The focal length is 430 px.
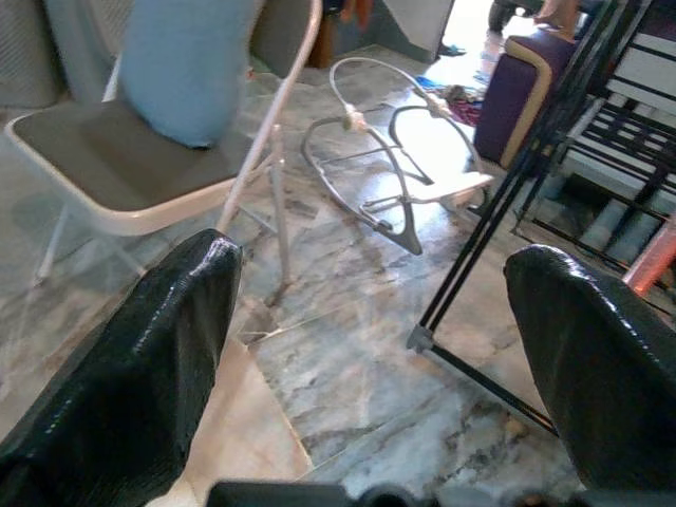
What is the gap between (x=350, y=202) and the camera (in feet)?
4.629

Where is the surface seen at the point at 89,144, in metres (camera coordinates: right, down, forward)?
(-0.434, -0.184, 0.744)

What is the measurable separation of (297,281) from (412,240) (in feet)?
1.106

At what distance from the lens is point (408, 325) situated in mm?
1074

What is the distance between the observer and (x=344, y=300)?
1099 millimetres

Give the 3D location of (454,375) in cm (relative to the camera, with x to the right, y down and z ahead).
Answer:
(26.8, 29.0, 99.0)

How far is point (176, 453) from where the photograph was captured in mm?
72

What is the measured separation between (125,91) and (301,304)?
595 millimetres

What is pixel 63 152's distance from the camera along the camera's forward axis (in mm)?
711

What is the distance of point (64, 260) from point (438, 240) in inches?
40.26

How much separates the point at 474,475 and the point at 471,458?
32 millimetres

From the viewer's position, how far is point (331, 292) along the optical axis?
1.111m

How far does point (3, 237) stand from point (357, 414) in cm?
94.8

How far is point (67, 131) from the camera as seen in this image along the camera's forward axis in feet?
2.505

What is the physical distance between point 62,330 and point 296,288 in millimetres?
516

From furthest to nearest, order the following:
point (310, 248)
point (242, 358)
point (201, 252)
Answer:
1. point (310, 248)
2. point (242, 358)
3. point (201, 252)

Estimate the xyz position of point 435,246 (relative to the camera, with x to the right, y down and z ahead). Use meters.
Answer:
(0.299, -0.010, 1.320)

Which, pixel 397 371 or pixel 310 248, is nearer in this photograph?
pixel 397 371

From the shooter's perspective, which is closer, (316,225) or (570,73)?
(570,73)

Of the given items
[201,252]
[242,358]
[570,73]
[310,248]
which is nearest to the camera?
[201,252]

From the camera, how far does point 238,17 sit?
668mm

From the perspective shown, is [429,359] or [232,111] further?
[429,359]

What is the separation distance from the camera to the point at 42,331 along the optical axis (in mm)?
885
